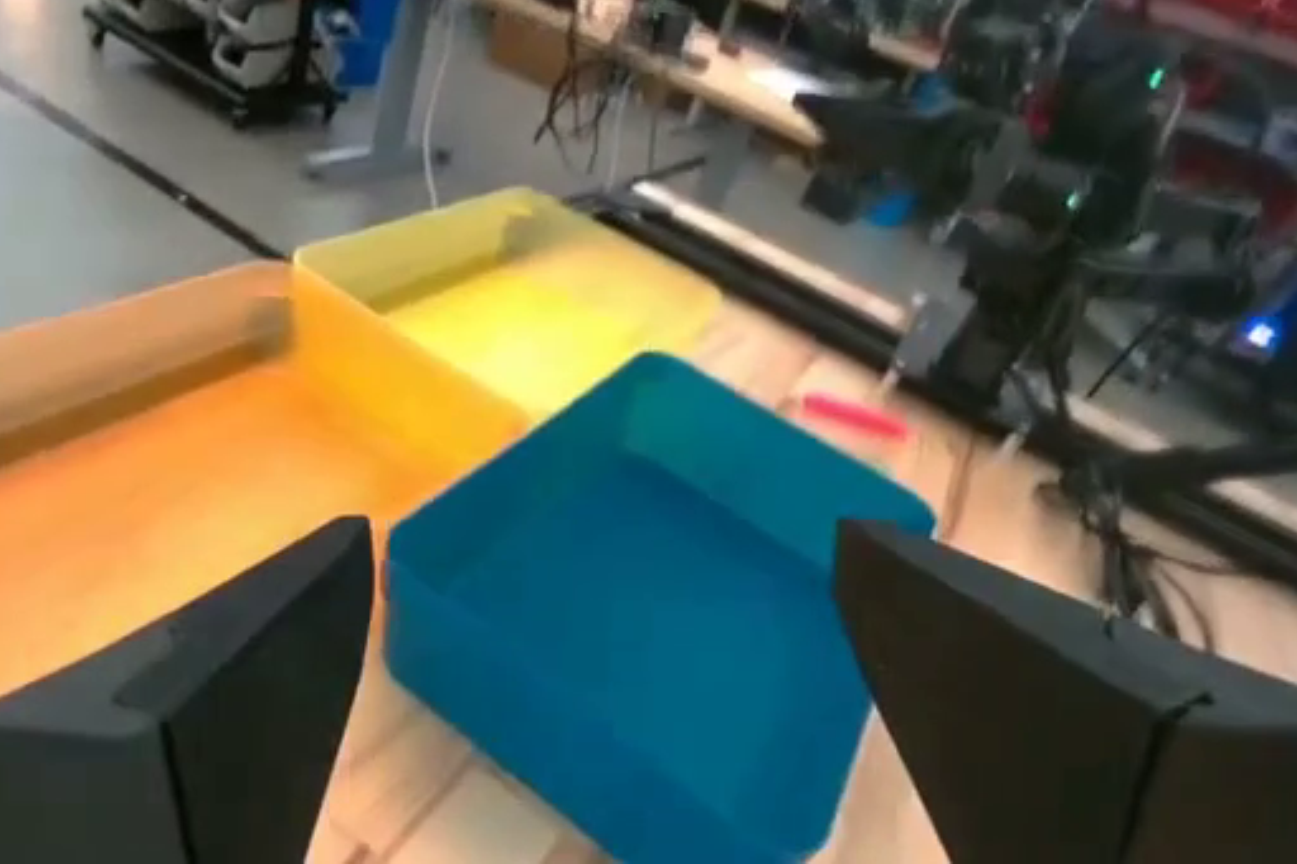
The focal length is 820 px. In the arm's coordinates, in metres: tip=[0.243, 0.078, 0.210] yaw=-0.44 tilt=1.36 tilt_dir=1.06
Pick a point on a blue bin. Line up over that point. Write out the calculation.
Blue bin: pixel (659, 589)
Where the gripper would land: below the picture
Offset right in the picture ≈ 0.119 m
Offset up in the picture ≈ 0.232 m
Picture right, in the arm's axes = (cos(yaw), sin(yaw)) = (cos(-0.44), sin(-0.44)) = (0.905, -0.426)
Picture up, in the arm's axes = (-sin(yaw), cos(yaw)) = (0.426, 0.905)
Move = offset right × picture right + offset up × picture up = 0.119 × (0.905, -0.426) + 0.232 × (0.426, 0.905) = (0.207, 0.159) m
Target = tip + move = (0.243, 0.078) + (0.207, 0.159) = (0.450, 0.237) m
Length of the move = √(0.207² + 0.159²) = 0.261 m
Lined up to begin with (within 0.02 m)? 0.261 ≥ 0.02, so no
